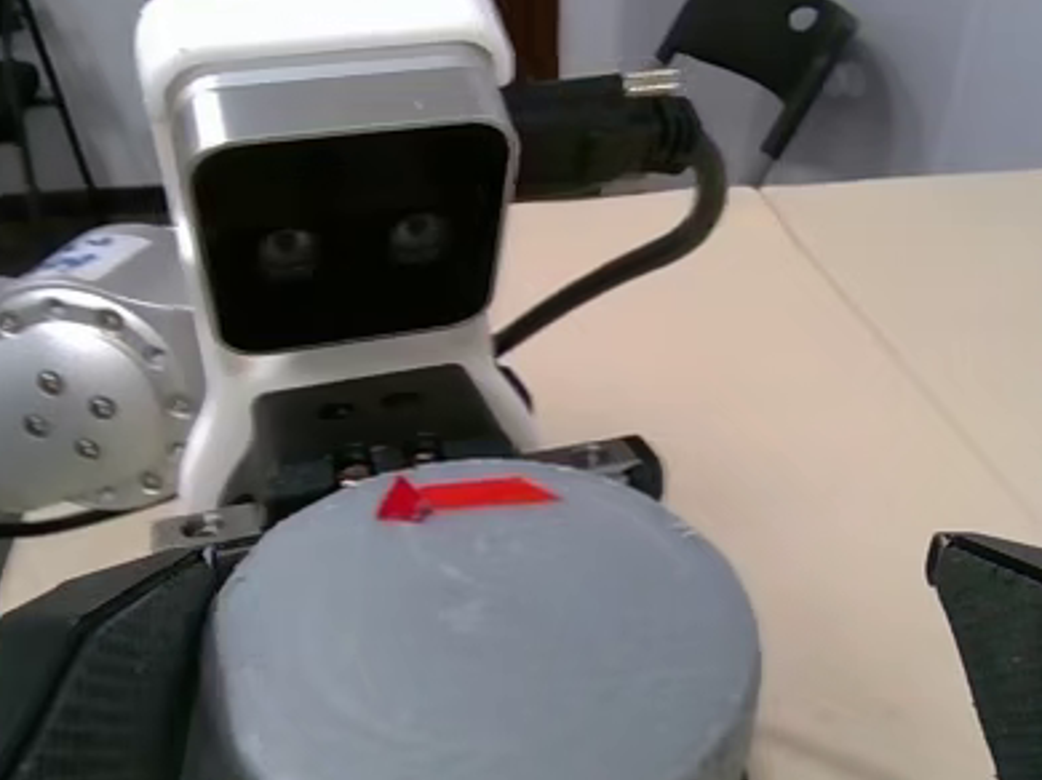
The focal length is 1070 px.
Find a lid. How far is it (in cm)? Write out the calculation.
Location: (490, 703)
Opposite edges: (212, 690), (754, 690)
Apparent size = 754 - 212 = 542 px
Real size ≈ 4.3 cm
Distance = focal length × real size / apparent size = 1070 × 4.3 / 542 = 8.5 cm
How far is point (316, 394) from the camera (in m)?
0.163
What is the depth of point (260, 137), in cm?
12.4
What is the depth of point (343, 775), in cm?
7.6
